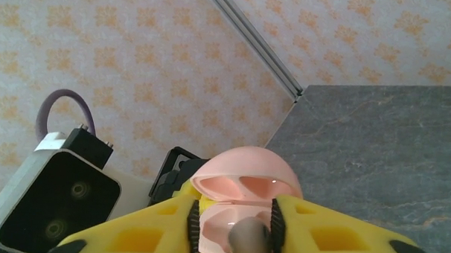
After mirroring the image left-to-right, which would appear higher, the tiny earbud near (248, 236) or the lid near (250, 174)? the lid
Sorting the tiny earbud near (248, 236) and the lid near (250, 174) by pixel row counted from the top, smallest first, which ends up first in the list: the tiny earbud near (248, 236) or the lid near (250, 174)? the lid
